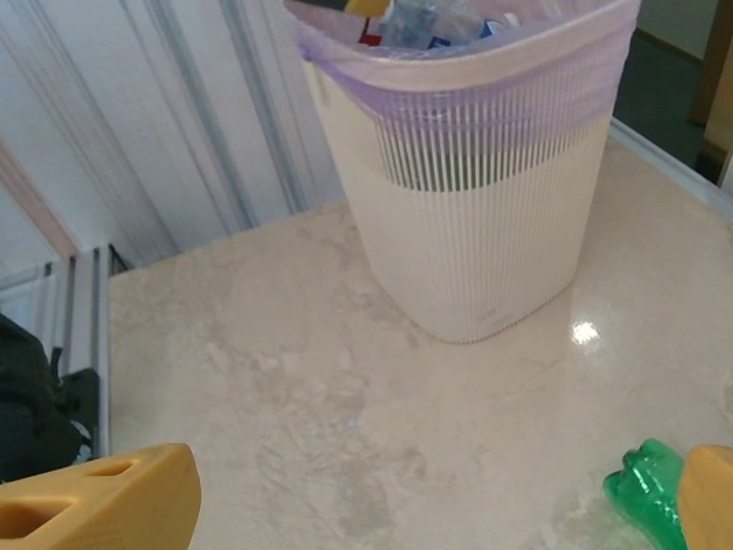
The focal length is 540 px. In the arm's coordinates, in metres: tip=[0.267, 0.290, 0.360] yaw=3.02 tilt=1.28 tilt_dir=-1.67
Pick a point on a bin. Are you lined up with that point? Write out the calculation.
Bin: pixel (478, 196)
Where the gripper would land if lowered straight down: below the picture
Error right in the picture ≈ 0.019 m
Error up in the picture ≈ 0.280 m
Picture right, in the arm's axes = (cos(yaw), sin(yaw)) = (cos(3.02), sin(3.02)) = (-0.993, 0.121)
Picture up, in the arm's axes = (-sin(yaw), cos(yaw)) = (-0.121, -0.993)
Move = error right × picture right + error up × picture up = 0.019 × (-0.993, 0.121) + 0.280 × (-0.121, -0.993) = (-0.053, -0.276) m
Target = tip + move = (0.267, 0.290) + (-0.053, -0.276) = (0.214, 0.014) m
Length of the move = √((-0.053)² + (-0.276)²) = 0.281 m
Lined up (within 0.02 m)? 0.281 ≥ 0.02, so no
